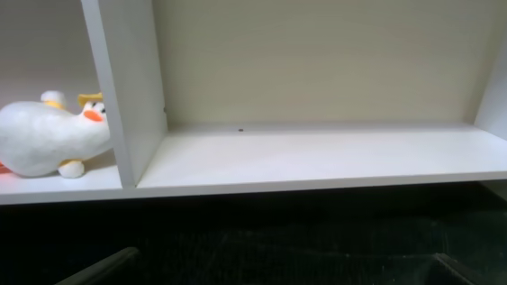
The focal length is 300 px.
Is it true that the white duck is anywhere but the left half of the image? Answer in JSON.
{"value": "no"}
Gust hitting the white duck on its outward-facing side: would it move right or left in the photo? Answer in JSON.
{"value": "right"}
